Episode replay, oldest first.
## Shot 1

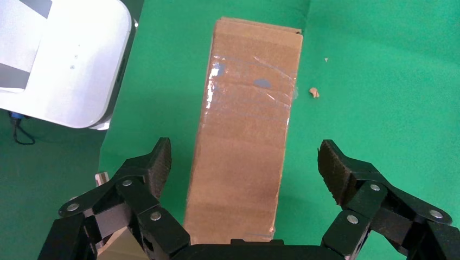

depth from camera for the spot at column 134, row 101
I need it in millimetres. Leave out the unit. 370
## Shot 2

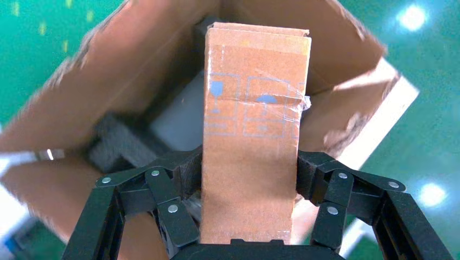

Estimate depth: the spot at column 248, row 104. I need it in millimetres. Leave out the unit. 124
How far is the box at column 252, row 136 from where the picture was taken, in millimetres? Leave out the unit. 126
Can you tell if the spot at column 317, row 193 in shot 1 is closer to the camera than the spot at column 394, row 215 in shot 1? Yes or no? No
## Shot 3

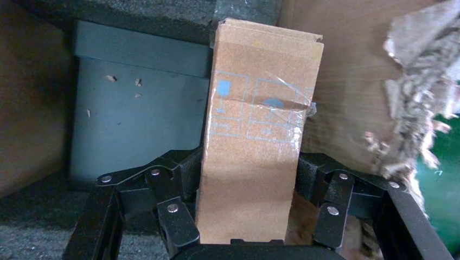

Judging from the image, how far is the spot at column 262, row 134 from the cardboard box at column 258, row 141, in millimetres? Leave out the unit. 4
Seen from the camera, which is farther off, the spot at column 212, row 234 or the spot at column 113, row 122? spot at column 113, row 122
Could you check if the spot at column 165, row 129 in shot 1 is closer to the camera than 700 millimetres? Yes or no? Yes
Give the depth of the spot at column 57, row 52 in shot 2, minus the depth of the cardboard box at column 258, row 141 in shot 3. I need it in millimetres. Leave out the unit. 327
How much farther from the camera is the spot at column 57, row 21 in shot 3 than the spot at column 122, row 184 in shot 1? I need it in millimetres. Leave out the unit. 166
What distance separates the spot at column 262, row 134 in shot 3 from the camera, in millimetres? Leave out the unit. 124
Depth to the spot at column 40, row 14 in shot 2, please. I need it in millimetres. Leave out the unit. 452
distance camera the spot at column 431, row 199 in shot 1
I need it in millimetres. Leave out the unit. 348
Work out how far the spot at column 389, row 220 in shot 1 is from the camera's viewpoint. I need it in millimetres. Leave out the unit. 97
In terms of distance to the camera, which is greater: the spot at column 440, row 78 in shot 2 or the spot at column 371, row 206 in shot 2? spot at column 440, row 78 in shot 2
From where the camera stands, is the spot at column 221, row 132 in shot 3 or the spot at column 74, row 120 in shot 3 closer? spot at column 221, row 132 in shot 3
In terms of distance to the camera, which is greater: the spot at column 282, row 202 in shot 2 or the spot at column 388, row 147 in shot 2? spot at column 388, row 147 in shot 2
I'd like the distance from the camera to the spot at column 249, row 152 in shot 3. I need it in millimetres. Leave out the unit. 126
